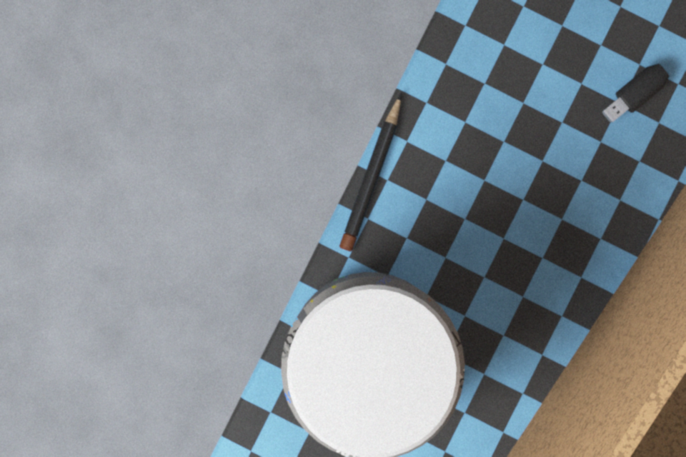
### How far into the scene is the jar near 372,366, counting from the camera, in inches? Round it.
~29 inches

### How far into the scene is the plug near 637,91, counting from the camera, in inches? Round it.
~34 inches

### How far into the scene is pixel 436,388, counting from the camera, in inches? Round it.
~29 inches

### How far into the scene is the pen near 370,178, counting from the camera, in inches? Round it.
~34 inches

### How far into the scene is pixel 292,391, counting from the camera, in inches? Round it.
~29 inches

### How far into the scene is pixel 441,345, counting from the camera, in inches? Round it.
~29 inches

